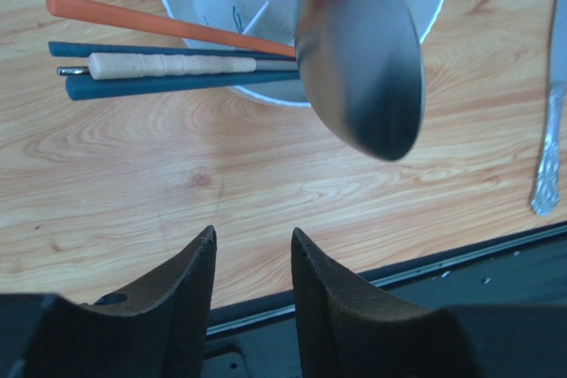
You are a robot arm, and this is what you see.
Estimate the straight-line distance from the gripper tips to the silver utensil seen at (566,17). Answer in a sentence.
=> It's 13.0 inches.
